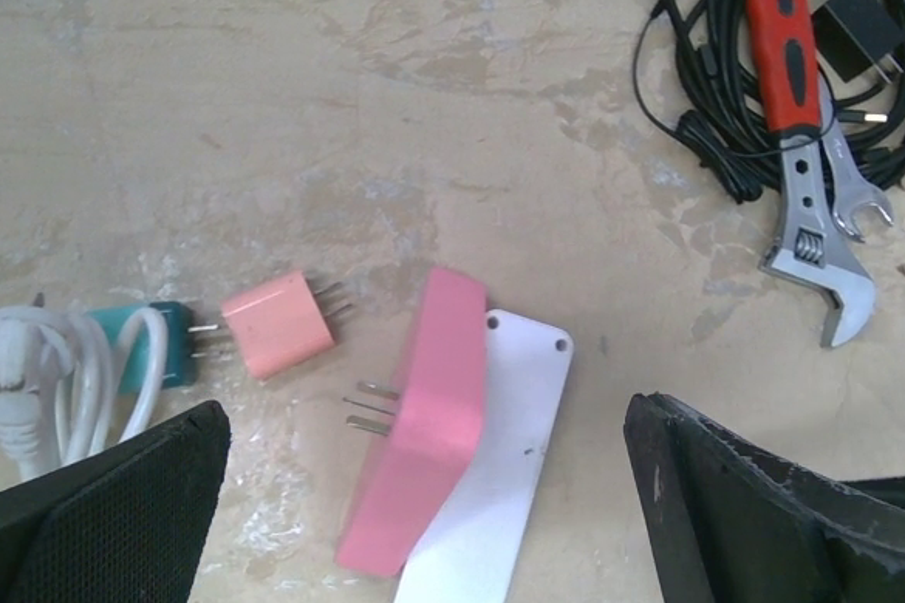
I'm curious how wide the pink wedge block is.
Approximately 3.1 cm.

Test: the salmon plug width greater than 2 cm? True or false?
True.

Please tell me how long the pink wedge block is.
Approximately 14.6 cm.

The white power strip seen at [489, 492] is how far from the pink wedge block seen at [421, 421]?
Approximately 10.1 cm.

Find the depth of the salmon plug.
Approximately 31.5 cm.

